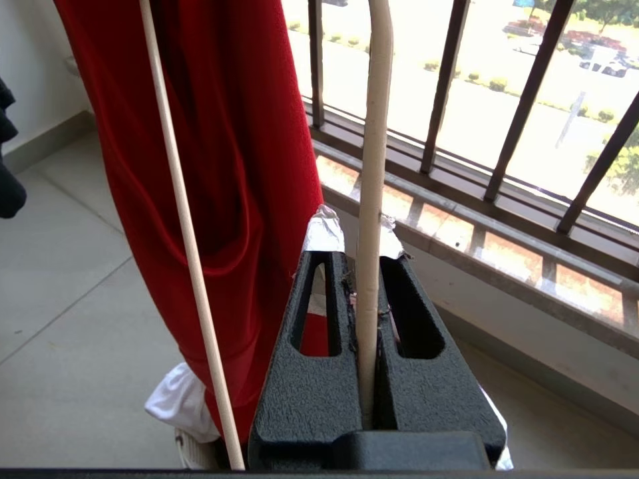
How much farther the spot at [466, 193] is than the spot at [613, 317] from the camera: twelve centimetres.
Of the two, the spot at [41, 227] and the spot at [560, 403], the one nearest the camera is the spot at [560, 403].
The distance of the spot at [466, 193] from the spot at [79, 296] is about ninety-nine centimetres.
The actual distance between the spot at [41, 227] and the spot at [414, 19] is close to one hundred twenty-one centimetres.
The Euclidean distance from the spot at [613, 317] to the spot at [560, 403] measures thirty centimetres.
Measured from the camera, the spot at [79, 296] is one hundred thirteen centimetres away.
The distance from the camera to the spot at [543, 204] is seventy-eight centimetres.
